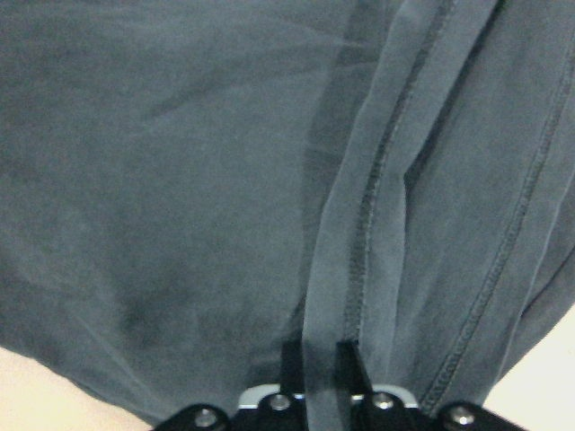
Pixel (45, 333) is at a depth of 0.163 meters.
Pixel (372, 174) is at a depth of 0.174 meters.
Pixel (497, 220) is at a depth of 0.195 meters.
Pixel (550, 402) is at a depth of 0.198 meters.
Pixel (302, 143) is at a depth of 0.185 meters.
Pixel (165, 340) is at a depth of 0.165 meters.
